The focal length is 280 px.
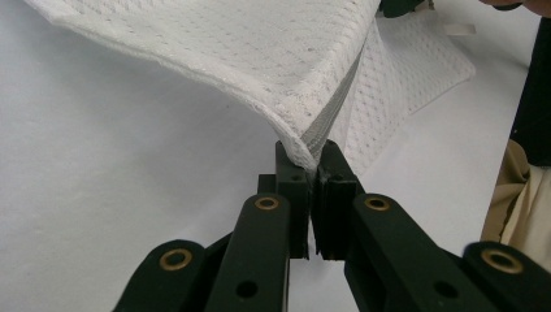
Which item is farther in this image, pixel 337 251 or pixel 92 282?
pixel 92 282

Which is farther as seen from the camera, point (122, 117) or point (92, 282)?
point (122, 117)

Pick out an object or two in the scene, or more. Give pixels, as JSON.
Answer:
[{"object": "grey zipper", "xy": [334, 107]}]

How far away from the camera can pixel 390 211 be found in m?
0.070

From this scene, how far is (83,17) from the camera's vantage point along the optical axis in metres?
0.116

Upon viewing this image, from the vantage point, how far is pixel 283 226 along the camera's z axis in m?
0.065

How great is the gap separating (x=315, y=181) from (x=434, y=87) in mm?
193

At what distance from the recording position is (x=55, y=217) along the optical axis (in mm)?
107

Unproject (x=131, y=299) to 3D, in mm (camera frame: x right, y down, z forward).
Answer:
(-25, 25, 48)

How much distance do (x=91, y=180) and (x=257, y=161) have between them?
0.243 feet

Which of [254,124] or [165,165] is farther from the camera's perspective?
[254,124]

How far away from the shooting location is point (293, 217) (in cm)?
8.1

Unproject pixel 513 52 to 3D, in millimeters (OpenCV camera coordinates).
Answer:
(259, -113, 305)

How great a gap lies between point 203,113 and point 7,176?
0.080 meters

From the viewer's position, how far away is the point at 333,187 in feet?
0.255

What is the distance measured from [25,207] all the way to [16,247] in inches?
0.56

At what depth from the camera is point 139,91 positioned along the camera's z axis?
0.135 meters

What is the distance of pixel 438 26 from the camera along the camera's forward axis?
0.845 ft
